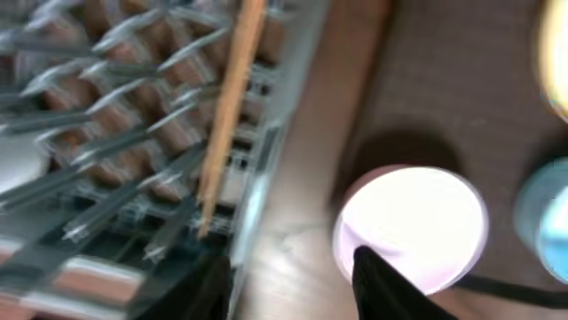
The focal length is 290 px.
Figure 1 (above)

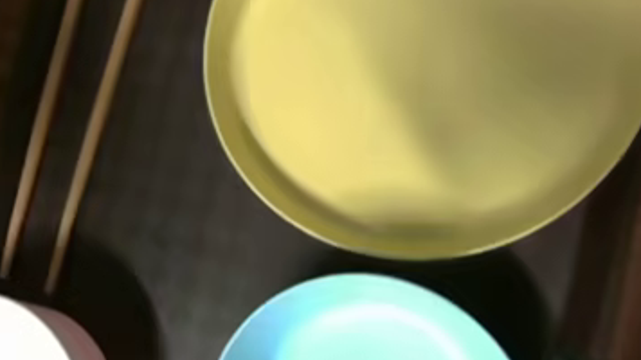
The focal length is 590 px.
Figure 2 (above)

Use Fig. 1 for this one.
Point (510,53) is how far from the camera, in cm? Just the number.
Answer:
23.8
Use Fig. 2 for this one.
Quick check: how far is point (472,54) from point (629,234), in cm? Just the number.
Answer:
9.7
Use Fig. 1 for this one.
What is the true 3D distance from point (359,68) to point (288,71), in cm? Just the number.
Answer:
6.2
